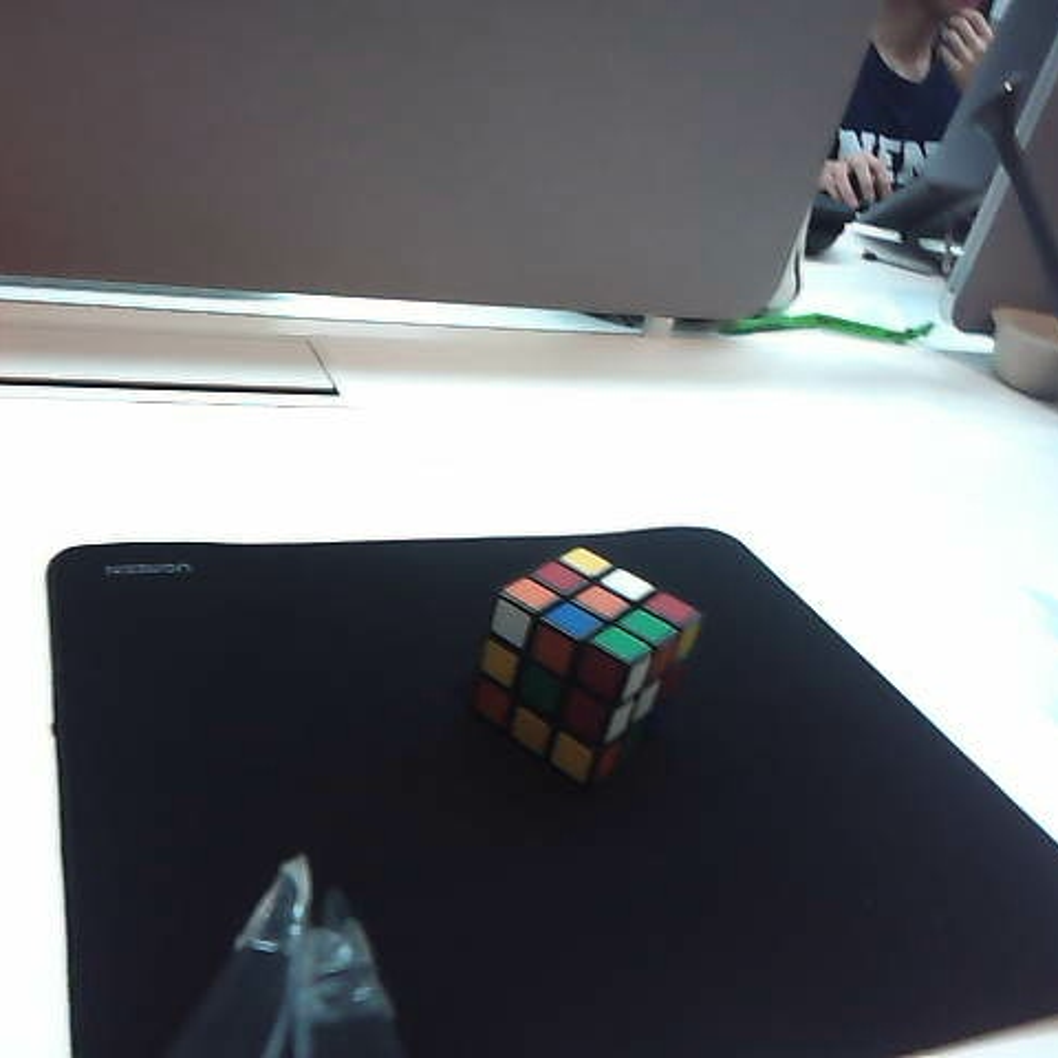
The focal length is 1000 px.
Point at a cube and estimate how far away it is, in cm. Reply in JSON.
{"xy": [587, 649], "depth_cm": 34.8}
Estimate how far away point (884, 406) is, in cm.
79.9
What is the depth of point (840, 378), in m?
0.842
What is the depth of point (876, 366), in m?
0.885
